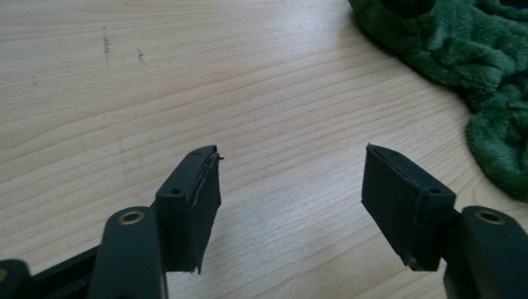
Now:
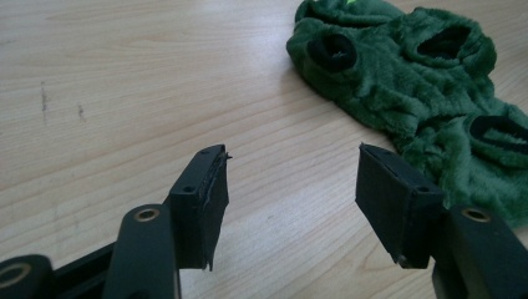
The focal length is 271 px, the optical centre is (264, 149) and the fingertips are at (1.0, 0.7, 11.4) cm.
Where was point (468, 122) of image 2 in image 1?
out of view
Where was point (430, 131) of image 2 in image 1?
[512, 88]
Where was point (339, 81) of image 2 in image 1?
[410, 30]
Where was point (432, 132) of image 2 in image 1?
[515, 90]
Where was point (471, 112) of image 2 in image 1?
out of view
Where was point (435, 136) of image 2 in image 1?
[519, 93]
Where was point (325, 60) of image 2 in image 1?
[399, 3]
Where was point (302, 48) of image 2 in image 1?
out of view
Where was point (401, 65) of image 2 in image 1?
[482, 15]
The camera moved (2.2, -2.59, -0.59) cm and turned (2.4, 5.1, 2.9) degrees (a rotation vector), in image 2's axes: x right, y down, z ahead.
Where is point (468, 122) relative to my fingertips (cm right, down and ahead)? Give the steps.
In image 1: out of view, so can't triangulate
Depth ≈ 17.8 cm
Right of the camera ≈ 13.6 cm
Down from the camera ≈ -1.8 cm
From the fingertips = (right, down, depth) - fingertips = (13.6, -1.8, 17.8) - (1.0, 0.7, 11.4) = (12.6, -2.5, 6.4) cm
If I closed now, would that point be between the fingertips? no
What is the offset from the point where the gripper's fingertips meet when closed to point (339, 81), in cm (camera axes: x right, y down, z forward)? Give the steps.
In image 1: (410, 30)
Lens distortion: small
Corrected for the turn = (410, 30) rotated by (-2.4, -5.1, -2.9) degrees = (373, 42)
Parallax in y = 42 - 81 = -39 px
Pixels from centre = 42 - 149 = -107 px
Depth = (focal length · move down - pixels from centre · move ahead) / parallax = (271 · (-2.59) - (-107) · (-0.59)) / (-39) = (-701.89 - 63.13) / (-39) = -765.02 / (-39) = 19.6 cm
Right of the camera = (x - centre x) · depth / focal length = (339 - 264) · 19.6 / 271 = 5.4 cm
Down from the camera = (y - centre y) · depth / focal length = (81 - 149) · 19.6 / 271 = -4.9 cm
From the fingertips = (right, down, depth) - fingertips = (5.4, -4.9, 19.6) - (1.0, 0.7, 11.4) = (4.4, -5.6, 8.2) cm
If I closed now, would that point be between the fingertips? no
